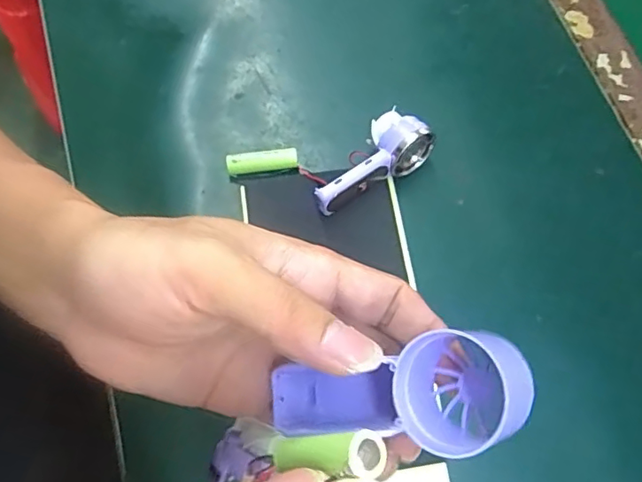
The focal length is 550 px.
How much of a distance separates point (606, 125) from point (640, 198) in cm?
6.5

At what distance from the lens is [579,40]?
0.45 meters

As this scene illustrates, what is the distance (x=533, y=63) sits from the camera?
1.467 ft

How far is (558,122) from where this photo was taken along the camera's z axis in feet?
1.39

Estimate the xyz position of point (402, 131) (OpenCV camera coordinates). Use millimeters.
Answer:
(56, -75, 378)

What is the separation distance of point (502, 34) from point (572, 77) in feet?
0.23

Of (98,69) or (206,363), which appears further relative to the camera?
(98,69)

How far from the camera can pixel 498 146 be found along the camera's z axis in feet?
1.37

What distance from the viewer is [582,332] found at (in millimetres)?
357

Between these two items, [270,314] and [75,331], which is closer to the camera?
[270,314]

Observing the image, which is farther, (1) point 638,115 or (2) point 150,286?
(1) point 638,115

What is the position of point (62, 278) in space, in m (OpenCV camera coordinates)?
(-0.097, 0.014, 0.212)

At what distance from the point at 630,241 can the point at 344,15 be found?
0.963ft

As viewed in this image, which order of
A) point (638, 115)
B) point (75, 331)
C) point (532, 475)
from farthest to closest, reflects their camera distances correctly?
point (638, 115) → point (532, 475) → point (75, 331)

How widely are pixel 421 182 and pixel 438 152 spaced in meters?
0.03

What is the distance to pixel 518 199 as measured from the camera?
1.298 feet

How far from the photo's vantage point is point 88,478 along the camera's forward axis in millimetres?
324

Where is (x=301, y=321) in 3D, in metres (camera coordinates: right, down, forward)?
(-0.006, 0.027, 0.186)

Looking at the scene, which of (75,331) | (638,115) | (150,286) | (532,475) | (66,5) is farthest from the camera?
(66,5)

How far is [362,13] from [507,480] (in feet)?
1.24

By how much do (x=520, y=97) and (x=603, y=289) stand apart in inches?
6.51

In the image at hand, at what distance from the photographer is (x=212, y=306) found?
0.18 meters

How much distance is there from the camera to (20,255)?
23.4 cm
